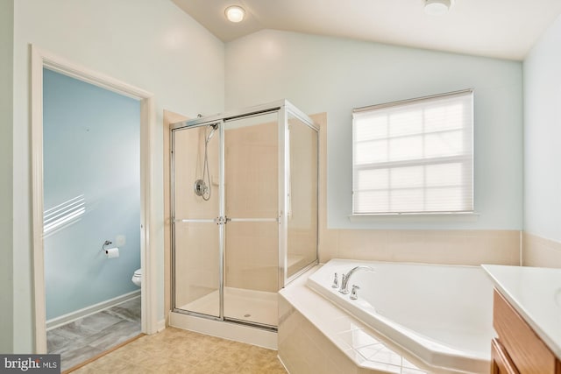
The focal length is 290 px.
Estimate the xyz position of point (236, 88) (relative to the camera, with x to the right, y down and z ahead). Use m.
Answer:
(-0.51, -1.13, 3.37)

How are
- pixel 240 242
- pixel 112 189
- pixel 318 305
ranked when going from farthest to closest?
pixel 112 189 > pixel 240 242 > pixel 318 305

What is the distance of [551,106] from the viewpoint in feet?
5.66

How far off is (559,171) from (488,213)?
2.28 feet

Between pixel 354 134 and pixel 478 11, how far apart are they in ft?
3.92

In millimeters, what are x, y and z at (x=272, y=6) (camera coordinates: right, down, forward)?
(-73, -1581, 2562)

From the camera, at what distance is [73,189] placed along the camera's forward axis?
287 cm

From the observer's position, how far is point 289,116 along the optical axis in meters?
2.34

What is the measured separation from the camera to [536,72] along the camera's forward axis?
6.29 ft

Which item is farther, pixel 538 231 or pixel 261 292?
pixel 261 292

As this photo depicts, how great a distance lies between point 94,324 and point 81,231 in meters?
0.89

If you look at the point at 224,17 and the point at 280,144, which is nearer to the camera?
the point at 280,144

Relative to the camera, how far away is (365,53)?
2.68 m

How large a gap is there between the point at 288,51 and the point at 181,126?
136 cm

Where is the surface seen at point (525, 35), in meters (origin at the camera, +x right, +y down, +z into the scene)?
(1.55, -0.96, 1.85)

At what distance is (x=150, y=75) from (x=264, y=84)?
3.83ft

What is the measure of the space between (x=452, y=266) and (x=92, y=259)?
3.35m

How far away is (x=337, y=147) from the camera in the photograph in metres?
2.77

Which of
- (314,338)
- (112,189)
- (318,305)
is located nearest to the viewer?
(314,338)

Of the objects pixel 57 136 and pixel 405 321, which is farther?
pixel 57 136

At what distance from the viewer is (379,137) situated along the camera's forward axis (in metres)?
2.57

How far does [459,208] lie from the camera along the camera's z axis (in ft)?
7.54

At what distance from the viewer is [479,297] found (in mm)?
1987
